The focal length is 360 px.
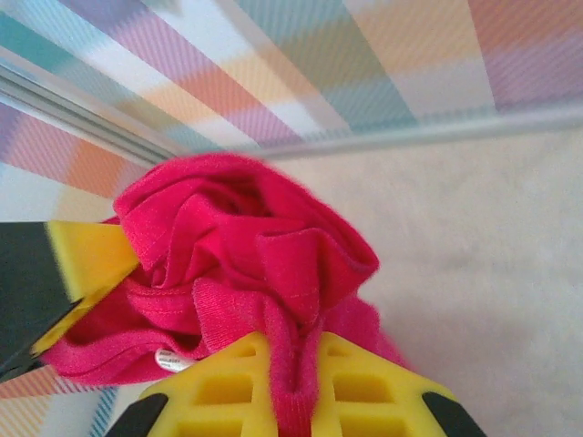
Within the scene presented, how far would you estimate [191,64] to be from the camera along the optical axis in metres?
0.42

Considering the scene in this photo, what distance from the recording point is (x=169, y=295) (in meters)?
0.12

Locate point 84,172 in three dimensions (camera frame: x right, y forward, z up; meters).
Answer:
(-0.366, 0.641, 0.085)

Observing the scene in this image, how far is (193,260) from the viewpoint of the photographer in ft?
0.37

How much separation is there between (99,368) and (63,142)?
58.9 centimetres

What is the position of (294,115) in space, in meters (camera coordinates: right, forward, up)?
(0.010, 0.490, 0.143)

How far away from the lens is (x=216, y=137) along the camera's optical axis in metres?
0.62

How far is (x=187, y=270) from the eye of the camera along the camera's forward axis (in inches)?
4.63

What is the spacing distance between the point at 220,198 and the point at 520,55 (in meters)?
0.33

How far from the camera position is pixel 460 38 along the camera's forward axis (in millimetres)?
308

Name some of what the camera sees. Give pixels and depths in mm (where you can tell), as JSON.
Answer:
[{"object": "small white tag", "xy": [166, 361]}, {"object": "t-shirt", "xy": [247, 247], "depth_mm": 96}]

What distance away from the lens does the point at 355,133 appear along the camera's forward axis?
484mm

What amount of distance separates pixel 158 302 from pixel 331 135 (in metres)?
0.42

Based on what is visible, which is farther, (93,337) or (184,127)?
(184,127)

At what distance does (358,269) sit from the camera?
92 millimetres

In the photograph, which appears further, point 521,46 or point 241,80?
point 241,80

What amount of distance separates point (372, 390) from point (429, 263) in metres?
0.32

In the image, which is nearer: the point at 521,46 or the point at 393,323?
the point at 521,46
